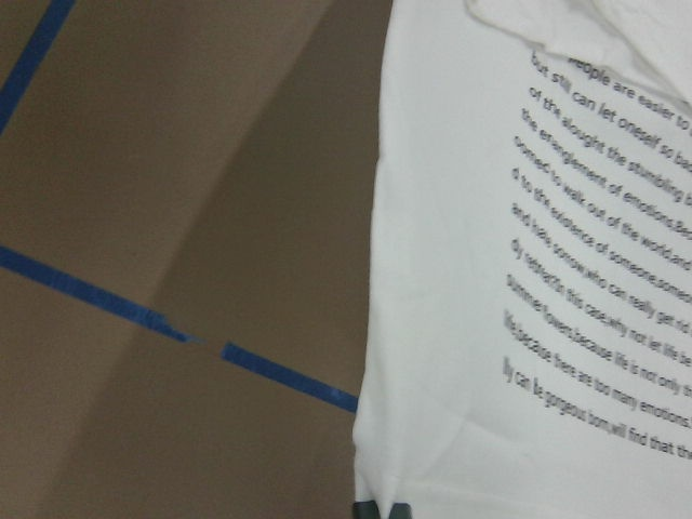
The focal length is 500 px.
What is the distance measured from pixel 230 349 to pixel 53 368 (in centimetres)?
9.4

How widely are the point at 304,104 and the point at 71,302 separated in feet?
0.563

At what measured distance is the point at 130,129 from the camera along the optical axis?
0.276 m

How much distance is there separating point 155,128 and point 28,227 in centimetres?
8.5

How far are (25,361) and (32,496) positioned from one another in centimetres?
7.4

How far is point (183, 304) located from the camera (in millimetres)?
287

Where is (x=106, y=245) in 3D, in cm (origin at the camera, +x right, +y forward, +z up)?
(-13.1, 27.5, 0.9)

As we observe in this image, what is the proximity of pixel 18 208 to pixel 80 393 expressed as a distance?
10.4 centimetres

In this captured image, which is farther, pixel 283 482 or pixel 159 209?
pixel 283 482

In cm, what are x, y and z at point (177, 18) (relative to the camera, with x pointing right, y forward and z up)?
(-9.4, 28.0, 13.6)

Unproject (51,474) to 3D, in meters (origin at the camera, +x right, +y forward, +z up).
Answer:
(-0.160, 0.272, -0.115)

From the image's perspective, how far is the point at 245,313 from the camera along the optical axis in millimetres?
296

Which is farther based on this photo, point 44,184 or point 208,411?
point 208,411

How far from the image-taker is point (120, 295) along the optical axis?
0.278 m

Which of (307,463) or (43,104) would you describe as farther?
(307,463)

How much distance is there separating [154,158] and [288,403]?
16.3 centimetres

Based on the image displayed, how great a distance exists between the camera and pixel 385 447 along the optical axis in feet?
0.618

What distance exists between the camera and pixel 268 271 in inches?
11.76

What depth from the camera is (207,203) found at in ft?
0.944

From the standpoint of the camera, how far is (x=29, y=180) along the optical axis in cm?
26.4

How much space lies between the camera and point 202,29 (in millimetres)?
284
